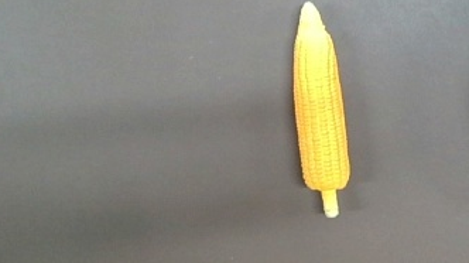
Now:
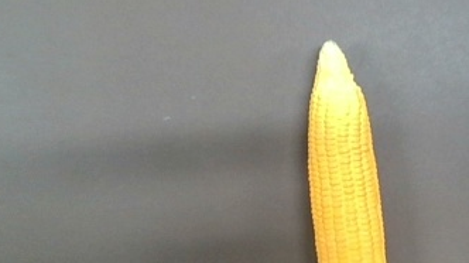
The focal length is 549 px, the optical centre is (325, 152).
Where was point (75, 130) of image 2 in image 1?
[124, 65]
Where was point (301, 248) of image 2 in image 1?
[288, 150]
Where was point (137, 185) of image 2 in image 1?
[170, 105]
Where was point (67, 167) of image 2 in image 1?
[118, 92]
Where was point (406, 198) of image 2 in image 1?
[362, 114]
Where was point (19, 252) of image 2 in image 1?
[84, 154]
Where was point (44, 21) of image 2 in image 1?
out of view
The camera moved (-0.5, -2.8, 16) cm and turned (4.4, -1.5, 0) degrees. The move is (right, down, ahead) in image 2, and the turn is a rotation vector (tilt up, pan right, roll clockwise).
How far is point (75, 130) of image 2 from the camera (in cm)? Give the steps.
Match in image 1: (124, 65)
Lens distortion: small
Without the rotation = (124, 65) rotated by (-4.4, 1.5, 0) degrees = (142, 108)
Parallax in x = 142 − 75 = 67 px
Pixels from centre = 142 − 325 = -183 px
Depth = (focal length × move right − pixels from centre × move ahead) / parallax = (549 × (-0.5) − (-183) × 16) / 67 = (-274.5 − (-2928)) / 67 = 2653.5 / 67 = 39.6 cm
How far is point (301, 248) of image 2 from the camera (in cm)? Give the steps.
Match in image 1: (288, 150)
Lens distortion: small
Without the rotation = (288, 150) rotated by (-4.4, 1.5, 0) degrees = (302, 192)
Parallax in y = 192 − 248 = -56 px
Pixels from centre = 192 − 152 = 40 px
Depth = (focal length × move down − pixels from centre × move ahead) / parallax = (549 × (-2.8) − 40 × 16) / (-56) = (-1537.2 − 640) / (-56) = -2177.2 / (-56) = 38.9 cm
